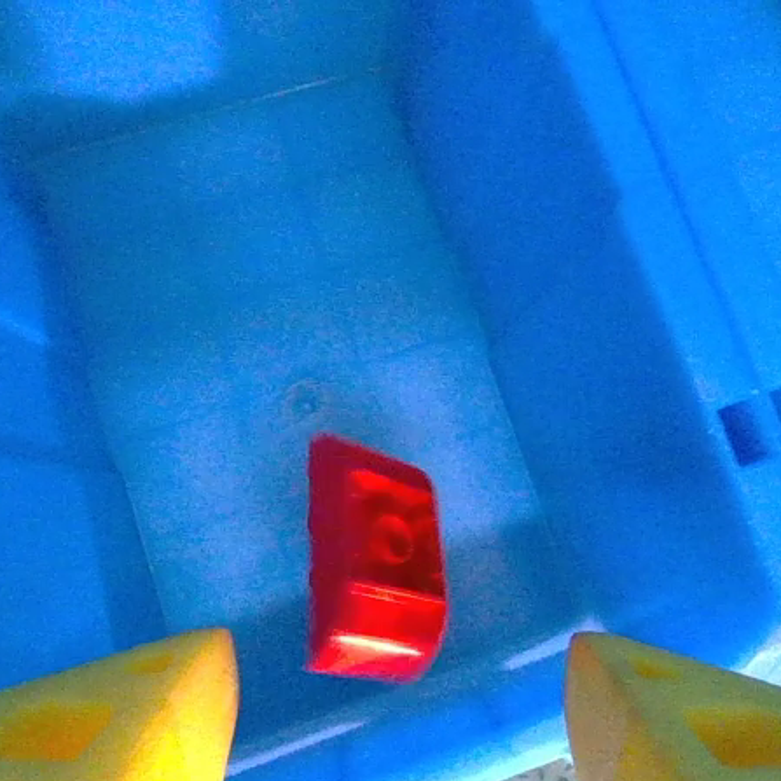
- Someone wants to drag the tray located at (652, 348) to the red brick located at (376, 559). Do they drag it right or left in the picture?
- left
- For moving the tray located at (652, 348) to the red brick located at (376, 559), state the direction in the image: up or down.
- down
